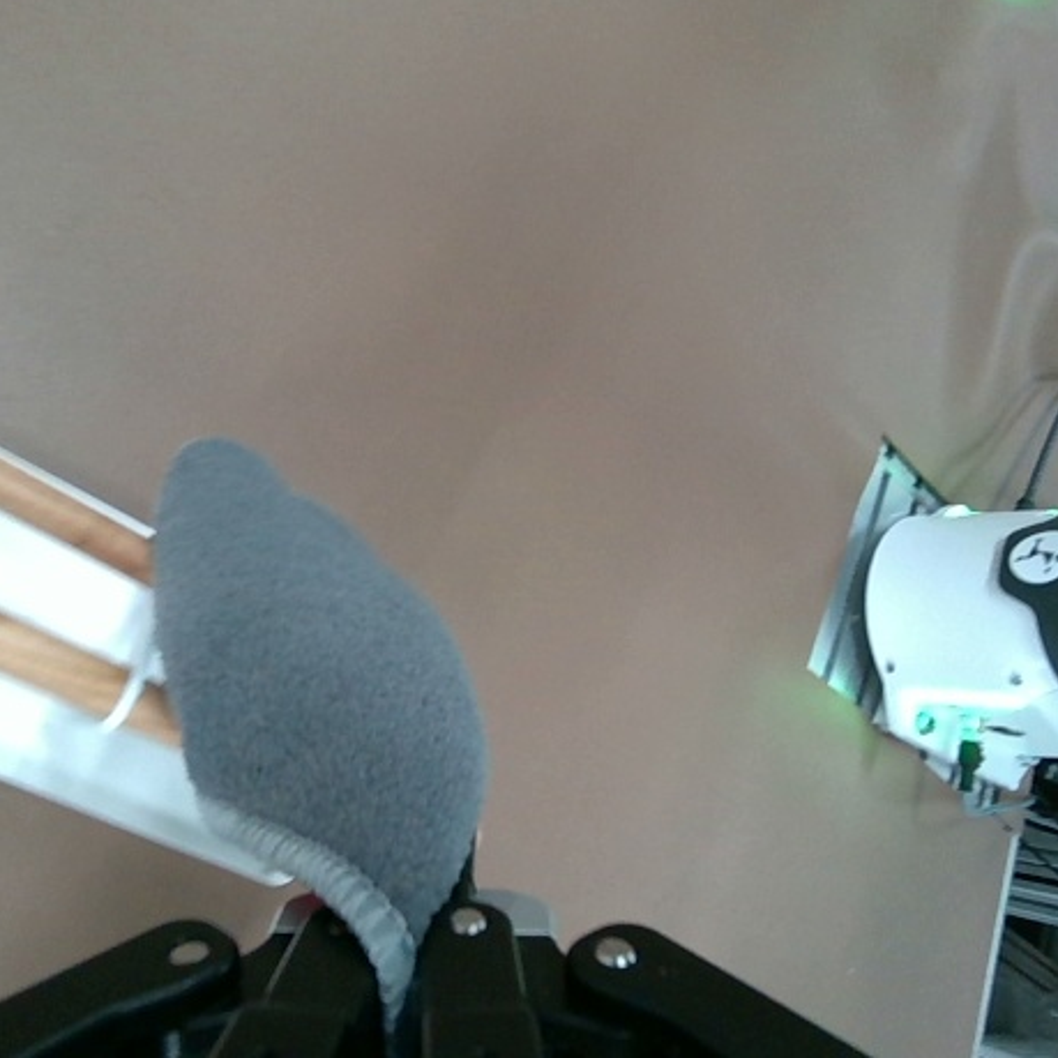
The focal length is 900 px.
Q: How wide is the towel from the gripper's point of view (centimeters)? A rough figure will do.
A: 5 cm
